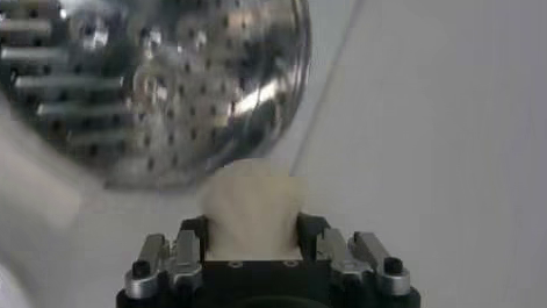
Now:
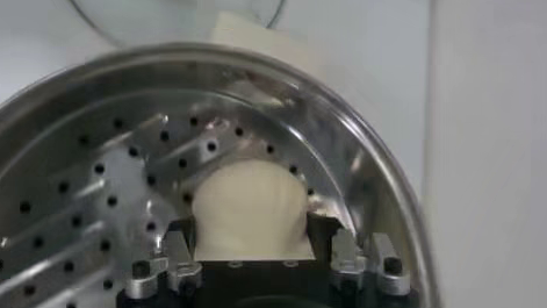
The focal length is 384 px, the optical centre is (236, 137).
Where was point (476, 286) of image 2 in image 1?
[325, 181]
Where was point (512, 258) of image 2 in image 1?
[354, 160]
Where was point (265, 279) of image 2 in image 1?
on the gripper
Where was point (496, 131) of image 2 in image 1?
[370, 85]
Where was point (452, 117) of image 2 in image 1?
[345, 78]
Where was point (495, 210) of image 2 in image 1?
[353, 133]
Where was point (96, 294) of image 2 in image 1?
out of view
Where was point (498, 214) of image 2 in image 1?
[354, 135]
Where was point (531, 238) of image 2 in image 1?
[369, 147]
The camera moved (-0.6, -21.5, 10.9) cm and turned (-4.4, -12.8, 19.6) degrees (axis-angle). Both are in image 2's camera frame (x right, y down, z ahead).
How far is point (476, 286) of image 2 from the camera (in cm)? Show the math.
In image 1: (325, 181)
Lens distortion: small
Without the rotation = (325, 181) rotated by (4.4, 12.8, -19.6) degrees = (426, 104)
Parallax in y = 104 - 286 = -182 px
Pixels from centre = 104 - 137 = -33 px
Depth = (focal length · move down - pixels from centre · move ahead) / parallax = (384 · (-21.5) - (-33) · 10.9) / (-182) = (-8256 - (-359.7)) / (-182) = -7896.3 / (-182) = 43.4 cm
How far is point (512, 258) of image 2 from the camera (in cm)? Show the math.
In image 1: (354, 160)
Lens distortion: small
Without the rotation = (354, 160) rotated by (4.4, 12.8, -19.6) degrees = (451, 71)
Parallax in y = 71 - 258 = -187 px
Pixels from centre = 71 - 137 = -66 px
Depth = (focal length · move down - pixels from centre · move ahead) / parallax = (384 · (-21.5) - (-66) · 10.9) / (-187) = (-8256 - (-719.4)) / (-187) = -7536.6 / (-187) = 40.3 cm
